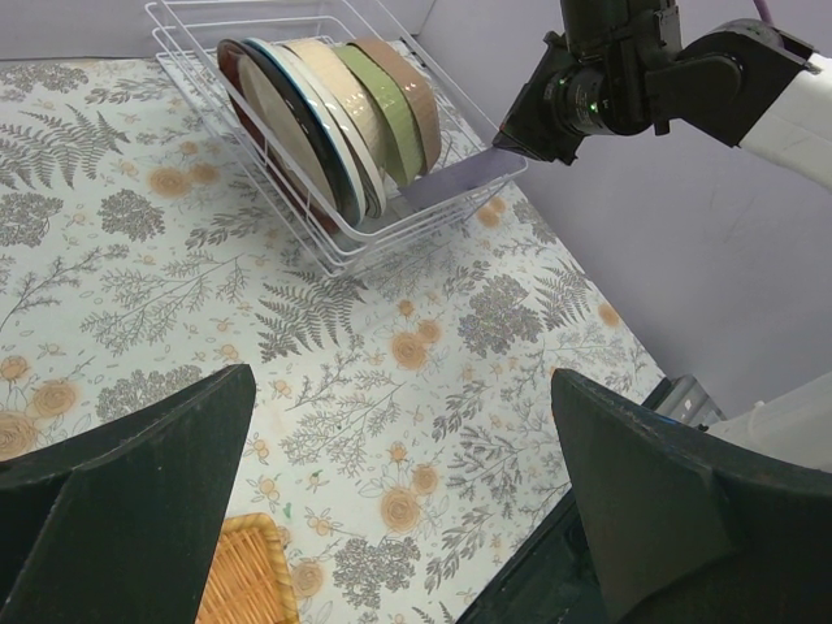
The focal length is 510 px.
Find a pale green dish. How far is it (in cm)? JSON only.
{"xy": [403, 139], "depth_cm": 49.9}
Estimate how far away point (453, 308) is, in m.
0.637
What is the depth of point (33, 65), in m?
0.532
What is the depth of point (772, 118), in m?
0.318
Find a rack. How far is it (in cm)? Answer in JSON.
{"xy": [469, 174], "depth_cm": 59.2}
